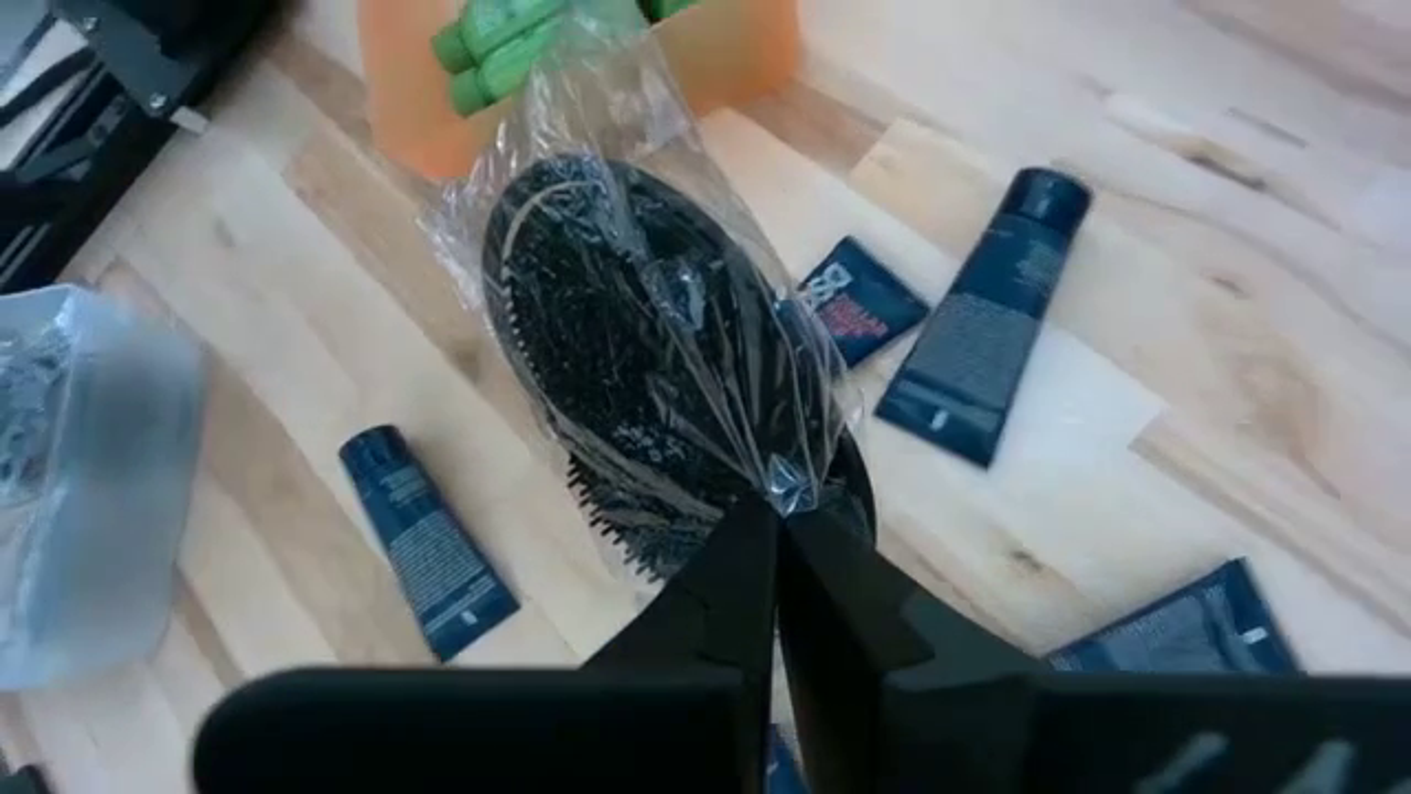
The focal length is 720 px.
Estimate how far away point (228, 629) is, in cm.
35.2
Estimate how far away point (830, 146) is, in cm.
30.8
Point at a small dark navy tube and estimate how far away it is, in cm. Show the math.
Position in the image: (953, 389)
Endpoints: (930, 442), (1059, 173)
Apparent size = sqrt((1059 - 930)^2 + (442 - 173)^2) = 298 px
Actual size ≈ 10.4 cm
Distance = focal length * actual size / apparent size = 720 * 10.4 / 298 = 25.1 cm
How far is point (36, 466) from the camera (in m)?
0.33
